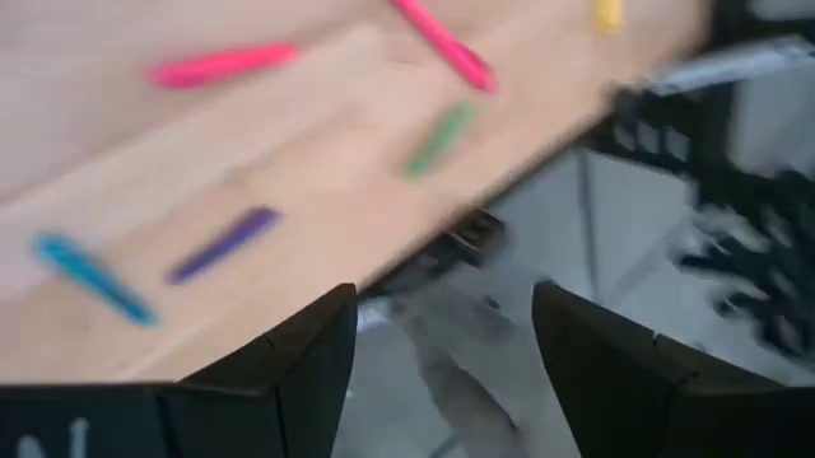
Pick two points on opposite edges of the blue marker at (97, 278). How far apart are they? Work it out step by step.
Real size ≈ 9.1 cm
Edge pixels: (38, 235), (157, 322)
Apparent size = √((157 − 38)² + (322 − 235)²) = 147 px
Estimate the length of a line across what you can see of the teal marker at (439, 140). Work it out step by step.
Real size ≈ 8.5 cm
Edge pixels: (411, 175), (470, 104)
Apparent size = √((470 − 411)² + (175 − 104)²) = 92 px
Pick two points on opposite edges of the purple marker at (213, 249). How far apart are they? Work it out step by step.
Real size ≈ 8.7 cm
Edge pixels: (169, 279), (271, 211)
Apparent size = √((271 − 169)² + (279 − 211)²) = 123 px
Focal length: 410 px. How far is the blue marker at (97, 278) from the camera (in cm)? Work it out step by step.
Distance = focal length × real size / apparent size = 410 × 9.1 / 147 = 25.4 cm
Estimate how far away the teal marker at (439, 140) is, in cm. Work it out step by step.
Distance = focal length × real size / apparent size = 410 × 8.5 / 92 = 37.9 cm
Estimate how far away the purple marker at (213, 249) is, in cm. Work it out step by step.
Distance = focal length × real size / apparent size = 410 × 8.7 / 123 = 29.0 cm
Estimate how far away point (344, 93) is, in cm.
30.8
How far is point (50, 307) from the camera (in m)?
0.26
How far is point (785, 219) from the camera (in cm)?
57.2
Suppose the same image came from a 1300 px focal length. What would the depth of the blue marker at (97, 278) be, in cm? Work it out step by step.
Distance = focal length × real size / apparent size = 1300 × 9.1 / 147 = 80.5 cm
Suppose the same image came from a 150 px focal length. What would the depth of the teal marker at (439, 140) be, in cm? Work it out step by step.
Distance = focal length × real size / apparent size = 150 × 8.5 / 92 = 13.9 cm
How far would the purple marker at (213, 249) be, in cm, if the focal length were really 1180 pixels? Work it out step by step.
Distance = focal length × real size / apparent size = 1180 × 8.7 / 123 = 83.5 cm
